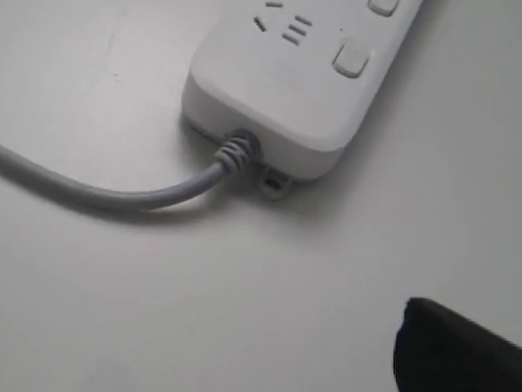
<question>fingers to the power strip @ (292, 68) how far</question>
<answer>12.2 centimeters</answer>
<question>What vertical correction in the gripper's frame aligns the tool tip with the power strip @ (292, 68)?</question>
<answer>up 5.6 centimeters</answer>
